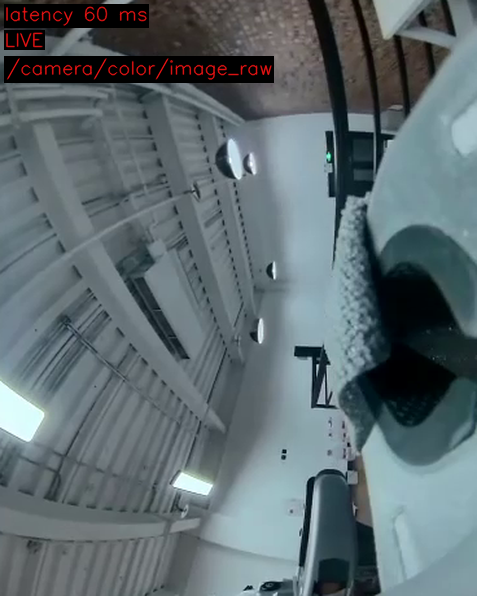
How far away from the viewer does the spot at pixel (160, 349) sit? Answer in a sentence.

The spot at pixel (160, 349) sits about 7.0 ft away.

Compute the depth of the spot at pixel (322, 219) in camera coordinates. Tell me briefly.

Estimated at 19.1 ft.

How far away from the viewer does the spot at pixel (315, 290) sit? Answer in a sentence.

I'd say 22.9 ft.

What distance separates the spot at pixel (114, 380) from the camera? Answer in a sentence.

I'd estimate 5.9 ft.

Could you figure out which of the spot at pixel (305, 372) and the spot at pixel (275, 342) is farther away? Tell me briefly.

Looks like the spot at pixel (275, 342).

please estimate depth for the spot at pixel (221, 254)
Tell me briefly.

Depth: 16.0 ft.

